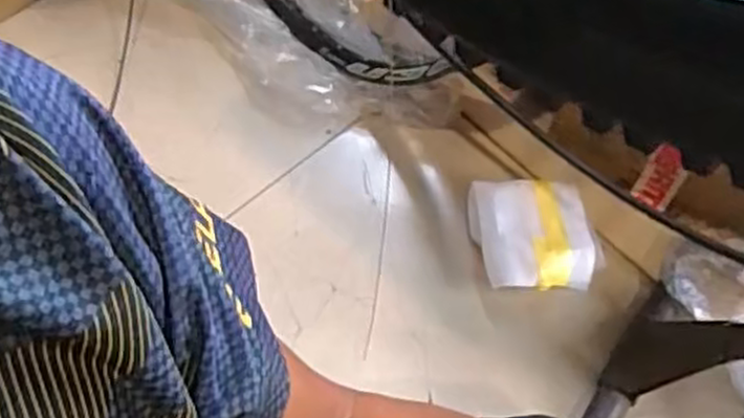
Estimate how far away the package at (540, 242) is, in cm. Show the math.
Endpoints: (469, 235), (593, 235)
Actual size: about 15.4 cm
Size in pixels = 593 - 469 = 124 px
Focal length: about 790 px
Depth = focal length * actual size / size in pixels = 790 * 15.4 / 124 = 98.1 cm
